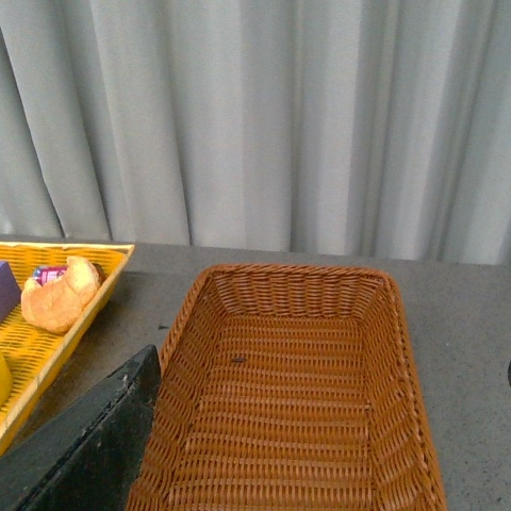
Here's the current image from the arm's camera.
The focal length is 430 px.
**Question:** The gripper needs to line up with the brown basket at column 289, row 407; what side-to-side move does that take? Roughly is fine.
**Answer:** 1 cm to the left.

**Question:** Operator here: in the gripper camera, should I jog up or down to aim at the brown basket?
**Answer:** Down.

